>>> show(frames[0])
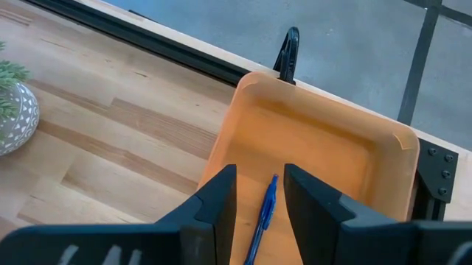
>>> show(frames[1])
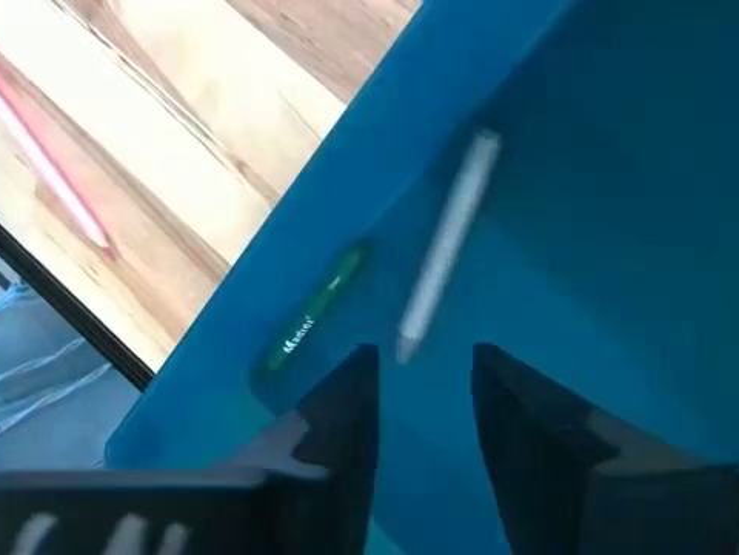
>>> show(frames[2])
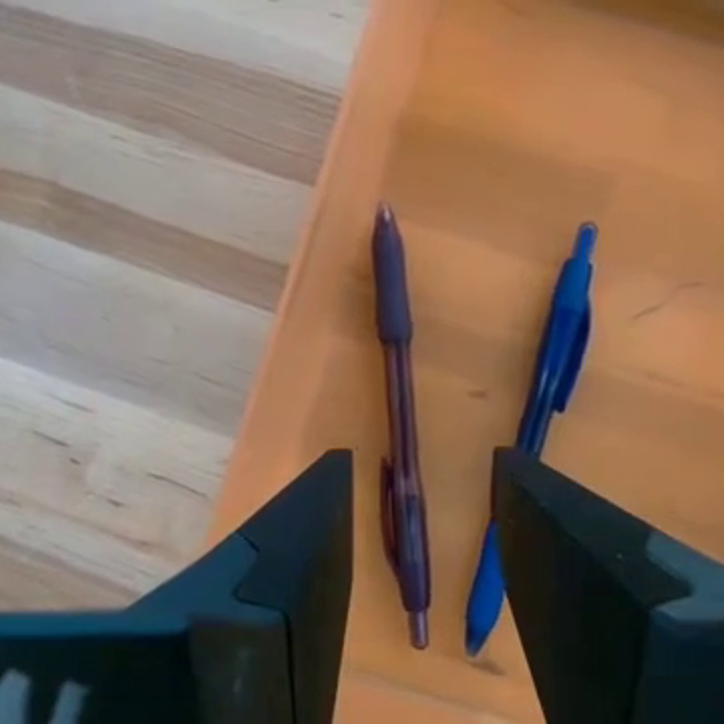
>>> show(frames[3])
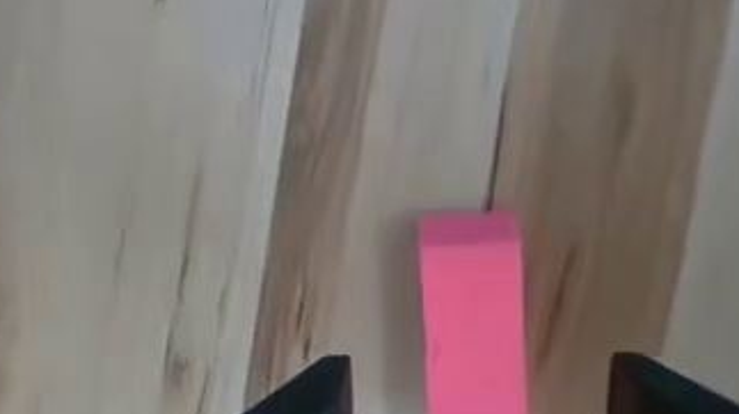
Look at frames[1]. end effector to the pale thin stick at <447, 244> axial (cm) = 6.3
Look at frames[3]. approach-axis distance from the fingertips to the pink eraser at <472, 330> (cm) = 4.3
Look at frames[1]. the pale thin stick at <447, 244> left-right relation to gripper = right
